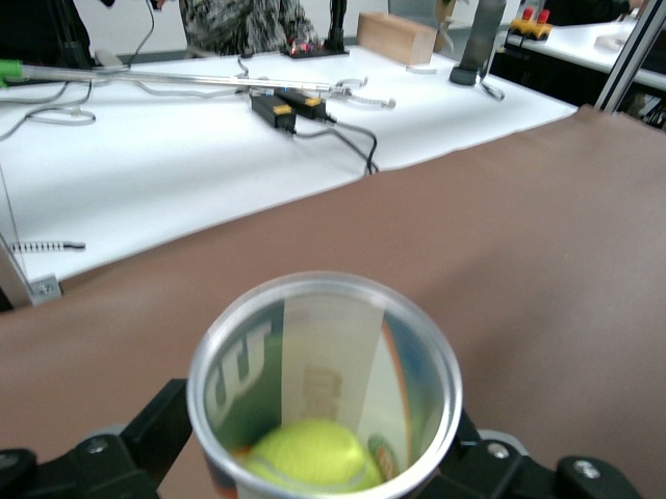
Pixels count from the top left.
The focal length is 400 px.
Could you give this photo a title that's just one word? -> Tennis
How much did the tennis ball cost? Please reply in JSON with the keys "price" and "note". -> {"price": null, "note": "The photo can't show what the ball cost."}
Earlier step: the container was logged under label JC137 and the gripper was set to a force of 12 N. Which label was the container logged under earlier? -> The container was logged under label JC137.
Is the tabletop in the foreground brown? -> Yes, the surface in the foreground is brown.
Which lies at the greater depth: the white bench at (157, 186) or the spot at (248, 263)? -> When the white bench at (157, 186) and the spot at (248, 263) are compared by camera distance, the farther is the white bench at (157, 186).
